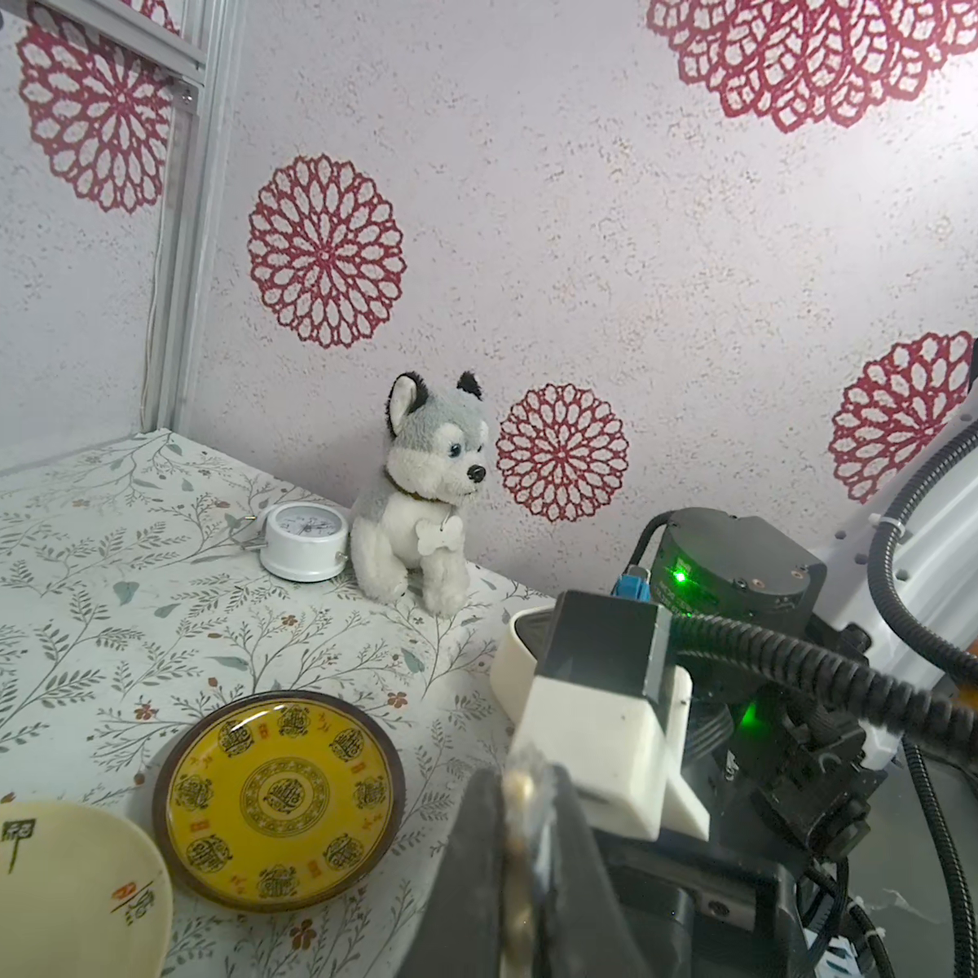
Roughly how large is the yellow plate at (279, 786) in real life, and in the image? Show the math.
Physical span ≈ 14.2 cm
Edges: (278, 692), (278, 910)
Span in pixels = 910 − 692 = 218 px
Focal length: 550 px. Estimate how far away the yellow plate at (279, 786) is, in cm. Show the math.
Distance from the camera = focal length × physical span ÷ span in pixels = 550 × 14.2 ÷ 218 = 35.8 cm
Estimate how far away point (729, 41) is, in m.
0.56
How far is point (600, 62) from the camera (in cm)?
57.8
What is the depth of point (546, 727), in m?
0.12
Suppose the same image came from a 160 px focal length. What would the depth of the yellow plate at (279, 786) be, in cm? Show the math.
Distance from the camera = focal length × physical span ÷ span in pixels = 160 × 14.2 ÷ 218 = 10.4 cm
